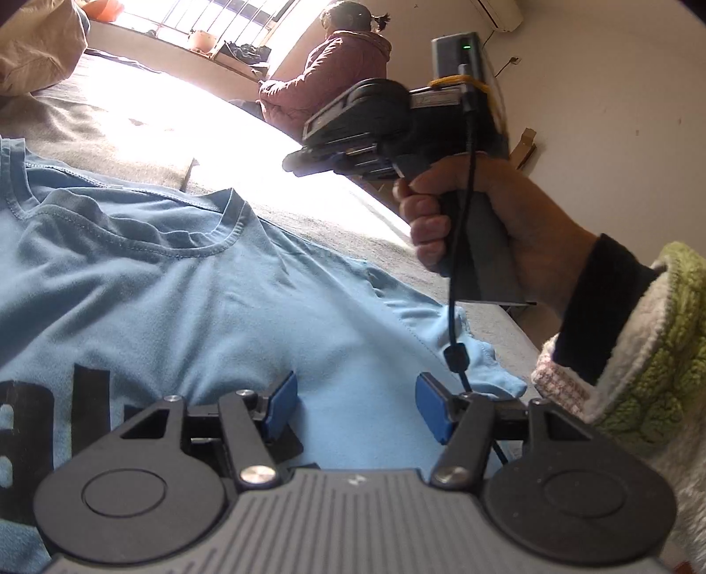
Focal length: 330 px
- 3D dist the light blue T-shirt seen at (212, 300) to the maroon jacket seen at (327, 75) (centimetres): 110.3
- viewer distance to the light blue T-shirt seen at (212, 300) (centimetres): 16.8
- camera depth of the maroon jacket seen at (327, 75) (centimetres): 94.4
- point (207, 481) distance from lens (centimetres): 5.6
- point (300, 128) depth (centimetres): 106.1
